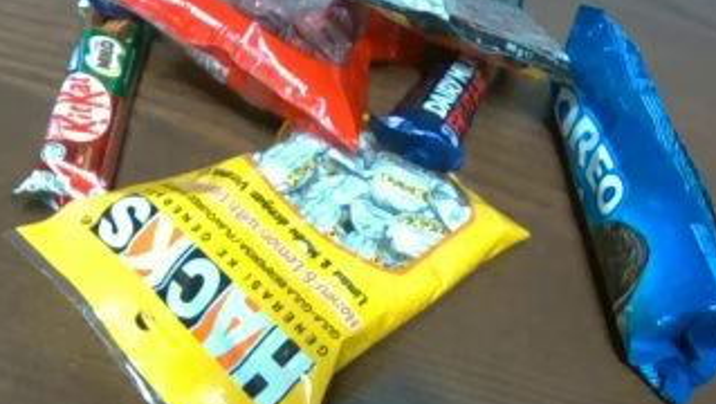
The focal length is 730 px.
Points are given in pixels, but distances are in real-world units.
Question: how far apart pixel (86, 380) and pixel (133, 196)
Round it.
Answer: The distance from pixel (86, 380) to pixel (133, 196) is 6 centimetres.

Question: Does the camera see pixel (95, 77) from a shorter distance than pixel (133, 196)? Write 1 for yes and 0 for no.
Answer: 0

Question: how far pixel (95, 77) from pixel (620, 189)
Round it.
Answer: From pixel (95, 77) to pixel (620, 189) it is 21 centimetres.

Question: Please give distance of pixel (414, 59) from pixel (508, 239). Round it.
Answer: Taking depth into account, pixel (414, 59) and pixel (508, 239) are 12 centimetres apart.

